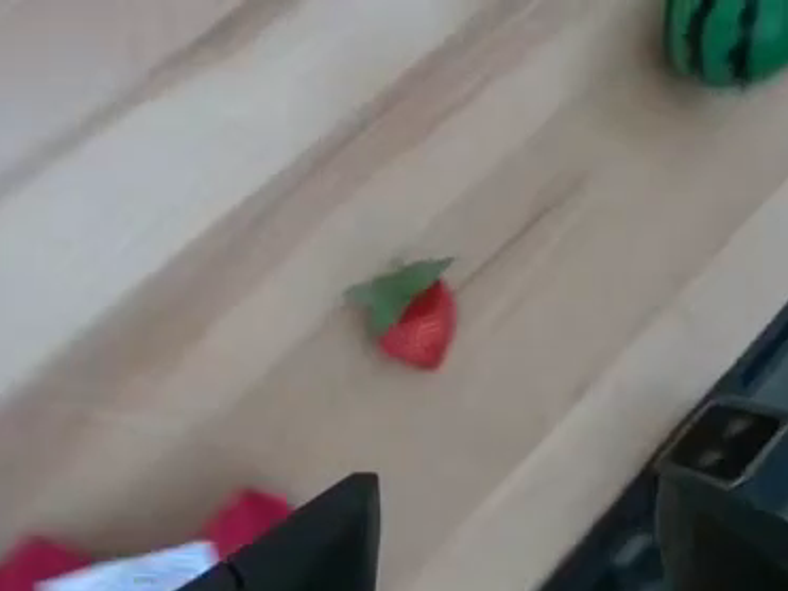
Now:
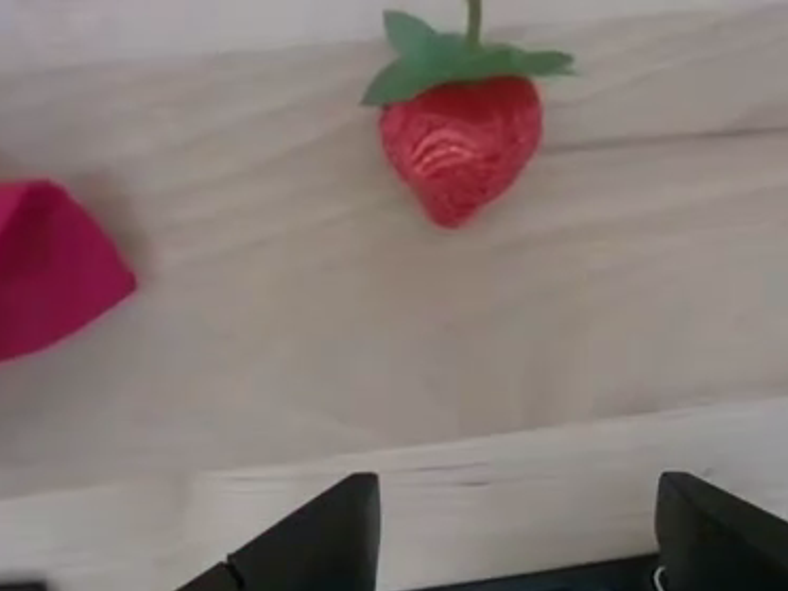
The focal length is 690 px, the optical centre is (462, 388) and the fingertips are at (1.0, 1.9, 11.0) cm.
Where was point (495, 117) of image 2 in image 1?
[440, 303]
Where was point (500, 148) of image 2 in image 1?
[450, 314]
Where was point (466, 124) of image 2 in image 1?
[429, 316]
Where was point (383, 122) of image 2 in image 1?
[386, 341]
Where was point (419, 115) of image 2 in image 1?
[405, 326]
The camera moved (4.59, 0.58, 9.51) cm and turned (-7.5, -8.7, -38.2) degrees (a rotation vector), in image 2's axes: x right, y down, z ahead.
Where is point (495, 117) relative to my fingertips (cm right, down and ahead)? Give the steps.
Match in image 1: (440, 303)
Lens distortion: small
Without the rotation = (440, 303) rotated by (7.5, 8.7, 38.2) degrees = (628, 253)
Parallax in y = 253 − 117 = 136 px
Pixels from centre = 253 − 388 = -135 px
Depth = (focal length × move down − pixels from centre × move ahead) ÷ parallax = (690 × 0.58 − (-135) × 9.51) ÷ 136 = (400.2 − (-1283.85)) ÷ 136 = 1684.05 ÷ 136 = 12.4 cm
Right of the camera = (x − centre x) × depth ÷ focal length = (495 − 462) × 12.4 ÷ 690 = 0.6 cm
Down from the camera = (y − centre y) × depth ÷ focal length = (117 − 388) × 12.4 ÷ 690 = -4.9 cm
From the fingertips = (right, down, depth) − fingertips = (0.6, -4.9, 12.4) − (1.0, 1.9, 11.0) = (-0.4, -6.8, 1.4) cm
Between the fingers? no
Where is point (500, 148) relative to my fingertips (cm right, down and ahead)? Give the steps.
Match in image 1: (450, 314)
Lens distortion: small
Without the rotation = (450, 314) rotated by (7.5, 8.7, 38.2) degrees = (629, 269)
Parallax in x = 629 − 500 = 129 px
Pixels from centre = 629 − 462 = 167 px
Depth = (focal length × move right − pixels from centre × move ahead) ÷ parallax = (690 × 4.59 − 167 × 9.51) ÷ 129 = (3167.1 − 1588.17) ÷ 129 = 1578.93 ÷ 129 = 12.2 cm
Right of the camera = (x − centre x) × depth ÷ focal length = (500 − 462) × 12.2 ÷ 690 = 0.7 cm
Down from the camera = (y − centre y) × depth ÷ focal length = (148 − 388) × 12.2 ÷ 690 = -4.2 cm
From the fingertips = (right, down, depth) − fingertips = (0.7, -4.2, 12.2) − (1.0, 1.9, 11.0) = (-0.3, -6.1, 1.2) cm
Between the fingers? no
